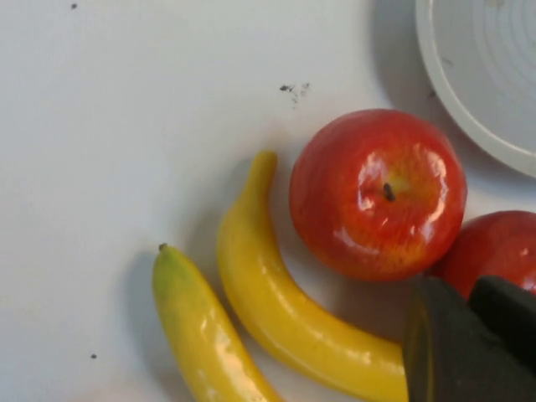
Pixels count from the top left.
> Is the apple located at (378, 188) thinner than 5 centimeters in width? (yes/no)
no
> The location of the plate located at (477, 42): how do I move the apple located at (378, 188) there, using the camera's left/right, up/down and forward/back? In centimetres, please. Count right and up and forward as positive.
6.6, 8.1, 5.7
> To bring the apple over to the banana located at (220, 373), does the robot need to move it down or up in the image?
down
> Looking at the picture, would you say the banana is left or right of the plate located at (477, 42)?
left
